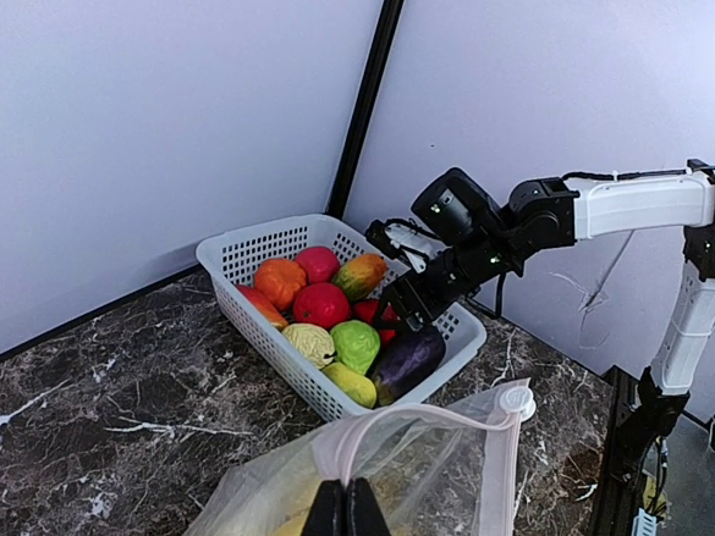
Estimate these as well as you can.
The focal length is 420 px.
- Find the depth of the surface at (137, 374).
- 0.46 meters from the camera.
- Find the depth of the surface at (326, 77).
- 0.74 meters from the camera.
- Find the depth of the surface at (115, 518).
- 0.31 meters from the camera.
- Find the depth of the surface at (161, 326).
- 0.53 meters from the camera.
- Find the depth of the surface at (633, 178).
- 0.39 meters from the camera.
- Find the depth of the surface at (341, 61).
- 0.75 meters from the camera.
